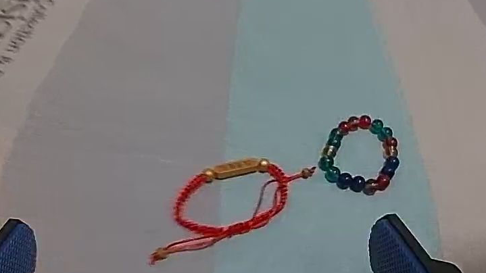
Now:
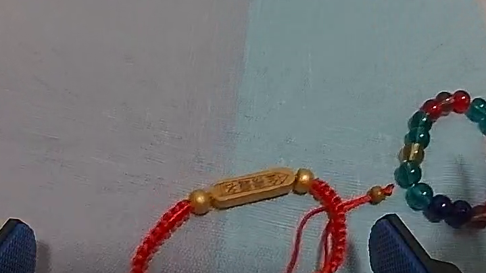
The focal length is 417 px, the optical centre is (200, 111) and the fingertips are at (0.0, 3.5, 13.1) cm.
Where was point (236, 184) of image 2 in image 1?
[227, 166]
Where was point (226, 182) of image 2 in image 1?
[222, 164]
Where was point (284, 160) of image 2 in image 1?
[253, 155]
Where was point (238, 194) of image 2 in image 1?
[228, 171]
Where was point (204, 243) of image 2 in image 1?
[211, 197]
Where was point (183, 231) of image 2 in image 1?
[200, 191]
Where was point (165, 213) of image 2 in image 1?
[190, 181]
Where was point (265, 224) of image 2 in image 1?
[243, 187]
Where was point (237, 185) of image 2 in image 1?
[228, 166]
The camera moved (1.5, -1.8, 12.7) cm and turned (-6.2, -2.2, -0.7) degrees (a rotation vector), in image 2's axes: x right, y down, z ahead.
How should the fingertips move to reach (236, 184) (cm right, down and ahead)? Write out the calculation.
In image 1: (227, 166)
Lens distortion: small
With the camera's turn undone = (227, 166) rotated by (6.2, 2.2, 0.7) degrees = (242, 121)
Disparity in y = 121 - 184 = -63 px
Pixels from centre = 121 - 111 = 10 px
Depth = (focal length × move down - pixels from centre × move ahead) / disparity = (417 × (-1.8) - 10 × 12.7) / (-63) = (-750.6 - 127) / (-63) = -877.6 / (-63) = 13.9 cm
Right of the camera = (x - centre x) × depth / focal length = (236 - 200) × 13.9 / 417 = 1.2 cm
Down from the camera = (y - centre y) × depth / focal length = (184 - 111) × 13.9 / 417 = 2.4 cm
From the fingertips = (right, down, depth) - fingertips = (1.2, 2.4, 13.9) - (0.0, 3.5, 13.1) = (1.2, -1.1, 0.8) cm
Would the fingertips close on that exact spot? maybe
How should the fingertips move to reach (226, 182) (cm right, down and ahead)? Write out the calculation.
In image 1: (222, 164)
Lens distortion: small
With the camera's turn undone = (222, 164) rotated by (6.2, 2.2, 0.7) degrees = (238, 119)
Disparity in y = 119 - 182 = -63 px
Pixels from centre = 119 - 111 = 8 px
Depth = (focal length × move down - pixels from centre × move ahead) / disparity = (417 × (-1.8) - 8 × 12.7) / (-63) = (-750.6 - 101.6) / (-63) = -852.2 / (-63) = 13.5 cm
Right of the camera = (x - centre x) × depth / focal length = (226 - 200) × 13.5 / 417 = 0.8 cm
Down from the camera = (y - centre y) × depth / focal length = (182 - 111) × 13.5 / 417 = 2.3 cm
From the fingertips = (right, down, depth) - fingertips = (0.8, 2.3, 13.5) - (0.0, 3.5, 13.1) = (0.8, -1.2, 0.4) cm
Would the fingertips close on that exact spot? maybe
